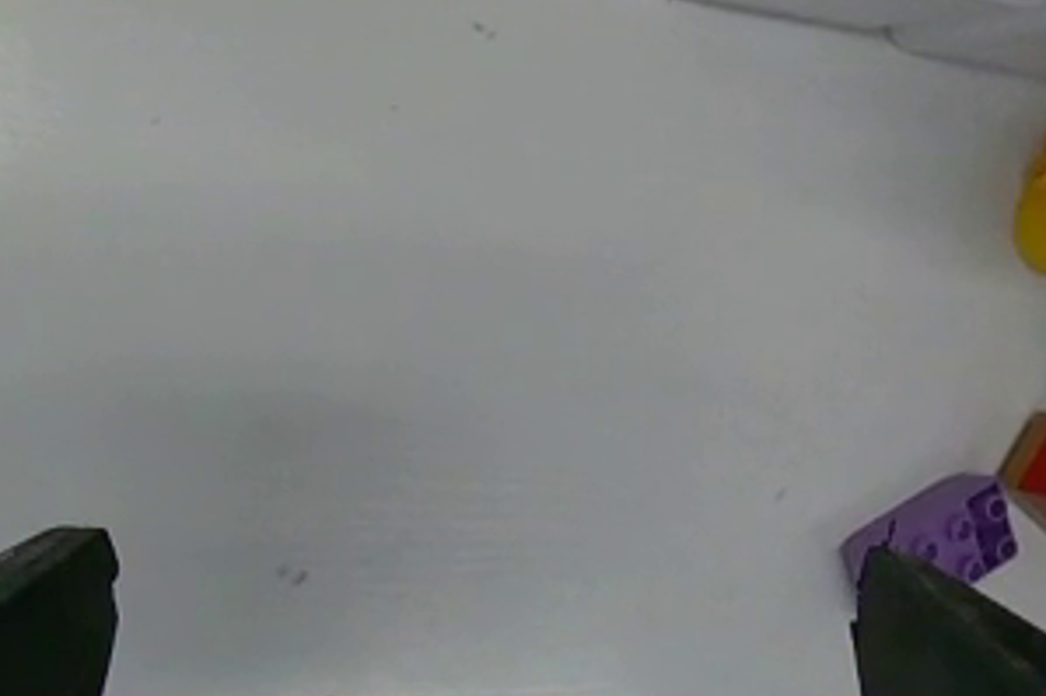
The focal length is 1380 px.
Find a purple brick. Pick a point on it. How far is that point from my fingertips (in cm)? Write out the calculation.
Where the fingertips would meet: at (475, 571), depth ≈ 14.9 cm
Purple brick: at (956, 526), depth ≈ 46.2 cm
Ahead = object depth − fingertip depth = 46.2 − 14.9 = 31.3 cm
Right of the fingertips ≈ 14.9 cm
Down from the fingertips ≈ 2.0 cm
Straight-line distance = √(ahead² + right² + down²) = √(31.3² + 14.9² + 2.0²) = 34.7 cm
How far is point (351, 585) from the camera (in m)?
0.39
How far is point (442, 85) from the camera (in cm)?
38.0
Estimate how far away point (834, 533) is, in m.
0.46
